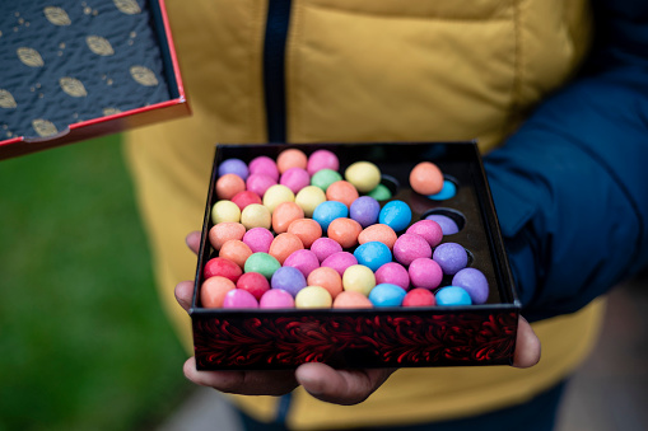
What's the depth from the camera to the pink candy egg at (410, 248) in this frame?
0.526 meters
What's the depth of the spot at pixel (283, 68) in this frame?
0.579 meters
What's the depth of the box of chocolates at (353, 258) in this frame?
0.527 meters
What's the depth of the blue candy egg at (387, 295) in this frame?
0.499 meters
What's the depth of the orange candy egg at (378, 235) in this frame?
0.537 meters
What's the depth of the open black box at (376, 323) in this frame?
0.470 meters
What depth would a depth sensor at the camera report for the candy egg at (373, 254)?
0.526 meters
